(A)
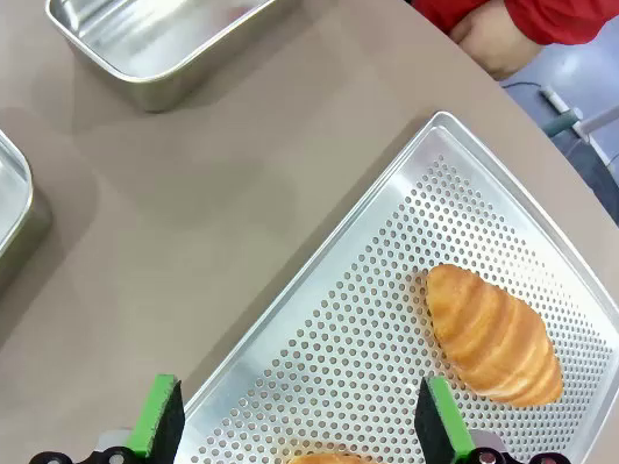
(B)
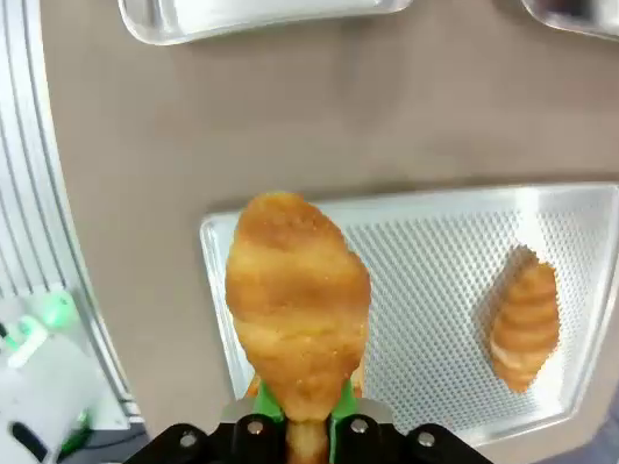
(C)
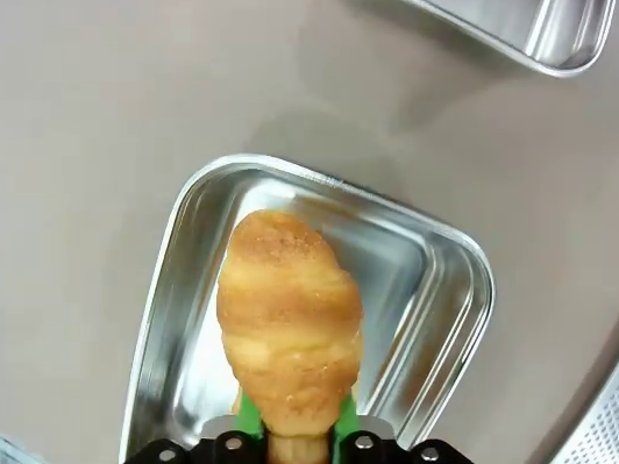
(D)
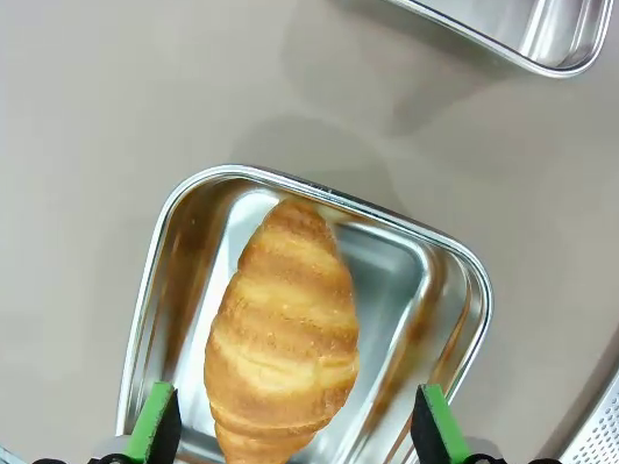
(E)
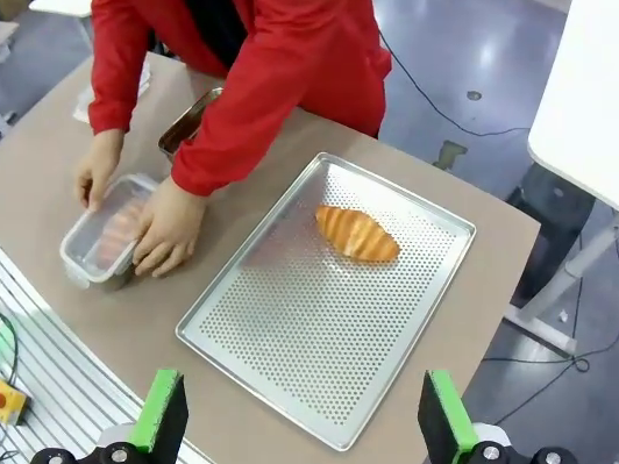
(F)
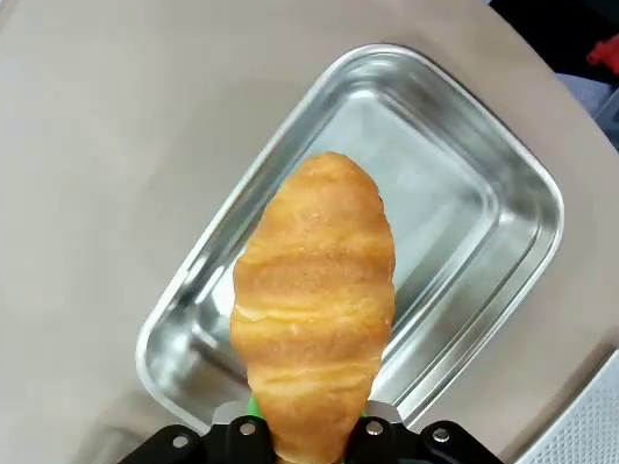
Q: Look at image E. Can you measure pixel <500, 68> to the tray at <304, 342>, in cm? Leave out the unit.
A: 226.6
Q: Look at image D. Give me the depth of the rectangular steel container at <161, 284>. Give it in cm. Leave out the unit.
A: 15.9
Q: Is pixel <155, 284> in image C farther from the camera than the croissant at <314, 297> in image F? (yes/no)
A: Yes.
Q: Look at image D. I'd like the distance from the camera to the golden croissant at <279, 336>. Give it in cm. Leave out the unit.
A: 16.0
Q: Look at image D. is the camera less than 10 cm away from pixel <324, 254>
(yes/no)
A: No.
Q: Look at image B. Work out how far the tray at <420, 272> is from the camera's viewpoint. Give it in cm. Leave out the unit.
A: 35.2
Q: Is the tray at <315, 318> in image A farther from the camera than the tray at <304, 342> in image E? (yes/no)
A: No.
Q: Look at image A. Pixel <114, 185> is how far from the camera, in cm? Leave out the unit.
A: 25.5
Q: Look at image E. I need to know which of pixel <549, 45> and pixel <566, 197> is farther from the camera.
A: pixel <549, 45>
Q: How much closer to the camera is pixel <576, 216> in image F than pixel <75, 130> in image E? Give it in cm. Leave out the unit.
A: 64.5
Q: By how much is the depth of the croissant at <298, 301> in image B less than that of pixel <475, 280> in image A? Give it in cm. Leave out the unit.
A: 15.5
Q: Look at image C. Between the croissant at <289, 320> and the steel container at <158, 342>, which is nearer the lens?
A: croissant
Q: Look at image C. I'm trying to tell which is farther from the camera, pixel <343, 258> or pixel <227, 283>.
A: pixel <343, 258>
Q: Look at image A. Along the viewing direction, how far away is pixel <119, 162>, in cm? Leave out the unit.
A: 25.9
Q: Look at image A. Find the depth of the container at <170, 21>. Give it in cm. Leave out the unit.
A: 28.7
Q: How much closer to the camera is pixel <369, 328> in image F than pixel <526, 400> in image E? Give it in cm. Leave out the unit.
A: 119.3
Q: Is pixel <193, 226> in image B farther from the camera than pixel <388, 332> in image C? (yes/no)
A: Yes.
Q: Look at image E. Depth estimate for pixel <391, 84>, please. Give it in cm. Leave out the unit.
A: 212.6
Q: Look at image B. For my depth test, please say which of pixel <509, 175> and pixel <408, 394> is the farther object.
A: pixel <408, 394>
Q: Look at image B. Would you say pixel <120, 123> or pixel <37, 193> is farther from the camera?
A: pixel <37, 193>
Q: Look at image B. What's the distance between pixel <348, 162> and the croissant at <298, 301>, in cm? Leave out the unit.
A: 22.2
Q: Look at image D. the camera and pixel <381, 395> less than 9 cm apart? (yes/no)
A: No.
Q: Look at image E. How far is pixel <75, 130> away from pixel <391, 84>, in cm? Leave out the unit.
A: 168.8
